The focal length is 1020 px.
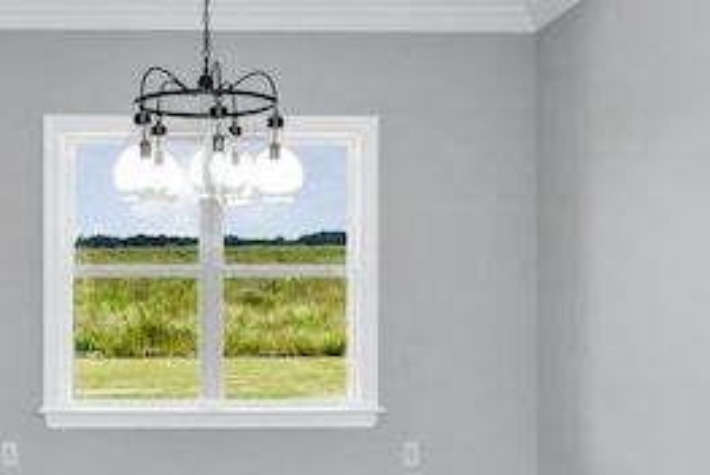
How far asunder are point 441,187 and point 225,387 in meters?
1.55

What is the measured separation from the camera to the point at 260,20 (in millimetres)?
5241

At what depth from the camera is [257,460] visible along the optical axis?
5280 mm

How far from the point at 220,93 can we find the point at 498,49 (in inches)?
103

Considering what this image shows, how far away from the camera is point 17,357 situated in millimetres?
5081

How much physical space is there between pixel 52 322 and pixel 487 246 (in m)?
2.30

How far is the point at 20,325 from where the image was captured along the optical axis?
16.7 feet

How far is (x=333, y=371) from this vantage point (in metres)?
5.48

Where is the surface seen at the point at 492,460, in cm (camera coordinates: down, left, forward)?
(117, -70, 544)

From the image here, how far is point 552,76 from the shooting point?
525 centimetres

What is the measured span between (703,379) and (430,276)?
1.94 meters

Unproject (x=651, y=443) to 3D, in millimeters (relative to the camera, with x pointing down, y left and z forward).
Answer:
(799, -1129, 4082)

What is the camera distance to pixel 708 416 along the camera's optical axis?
142 inches

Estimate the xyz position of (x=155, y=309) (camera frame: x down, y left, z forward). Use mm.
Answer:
(384, 1073, 5359)

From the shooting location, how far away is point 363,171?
538cm

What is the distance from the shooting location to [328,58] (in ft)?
17.6

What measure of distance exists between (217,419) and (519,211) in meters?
1.92

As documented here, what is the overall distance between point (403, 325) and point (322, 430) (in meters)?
0.69
